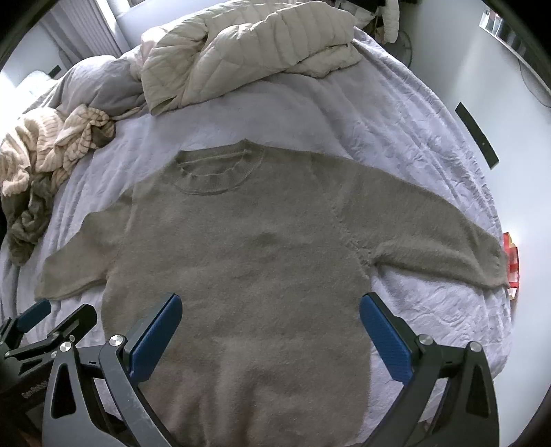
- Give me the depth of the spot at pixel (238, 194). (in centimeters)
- 31.1 centimeters
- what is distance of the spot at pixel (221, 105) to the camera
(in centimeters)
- 37.9 centimeters
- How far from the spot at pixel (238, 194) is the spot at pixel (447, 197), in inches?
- 13.9 inches
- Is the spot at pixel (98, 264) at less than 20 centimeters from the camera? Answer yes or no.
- no
